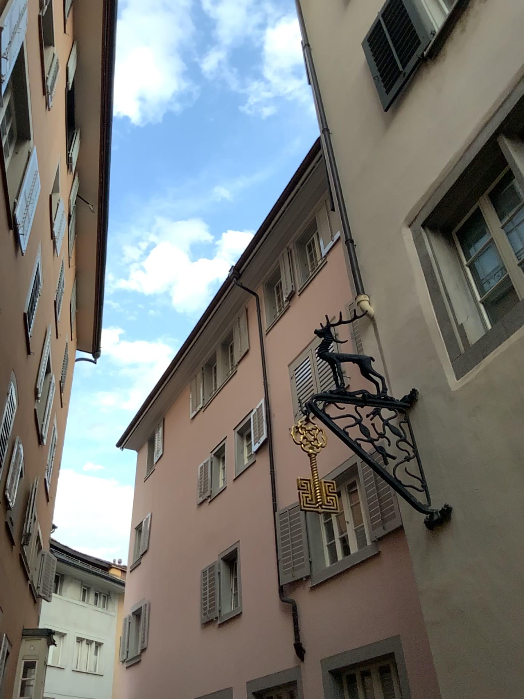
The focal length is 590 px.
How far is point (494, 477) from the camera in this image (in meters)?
3.42

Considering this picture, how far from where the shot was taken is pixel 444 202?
4.45m

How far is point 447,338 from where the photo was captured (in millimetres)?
4105

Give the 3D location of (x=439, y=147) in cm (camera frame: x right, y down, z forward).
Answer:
(137, -156, 456)

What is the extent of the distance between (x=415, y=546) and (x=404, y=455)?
633 millimetres

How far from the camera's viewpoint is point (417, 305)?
175 inches

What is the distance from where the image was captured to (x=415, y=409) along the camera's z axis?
430 cm

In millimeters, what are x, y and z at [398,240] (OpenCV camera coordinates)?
(1134, -900, 4906)

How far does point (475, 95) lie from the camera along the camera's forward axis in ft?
13.8

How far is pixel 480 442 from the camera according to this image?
3.59 meters

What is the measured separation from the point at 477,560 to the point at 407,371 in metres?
1.53

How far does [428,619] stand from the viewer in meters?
3.85

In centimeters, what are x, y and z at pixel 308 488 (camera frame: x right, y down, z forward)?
(29, 90, 374)

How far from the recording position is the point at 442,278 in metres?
4.34
